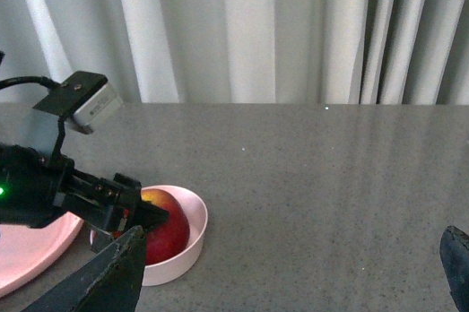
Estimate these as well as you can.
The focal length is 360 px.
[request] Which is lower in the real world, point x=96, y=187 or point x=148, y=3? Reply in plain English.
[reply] The one that's lower is point x=96, y=187.
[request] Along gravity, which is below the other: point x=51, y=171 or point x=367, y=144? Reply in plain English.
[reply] Of point x=51, y=171 and point x=367, y=144, point x=367, y=144 is lower.
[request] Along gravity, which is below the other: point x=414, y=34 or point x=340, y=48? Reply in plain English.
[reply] The one that's lower is point x=340, y=48.
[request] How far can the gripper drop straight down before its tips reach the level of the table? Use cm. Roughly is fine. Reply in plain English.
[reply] The fingertips are 23 cm off the table.
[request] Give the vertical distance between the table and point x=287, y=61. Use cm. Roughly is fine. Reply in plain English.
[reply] Relative to the table, the height of point x=287, y=61 is 9 cm.
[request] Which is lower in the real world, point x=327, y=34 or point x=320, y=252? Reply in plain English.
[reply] The one that's lower is point x=320, y=252.
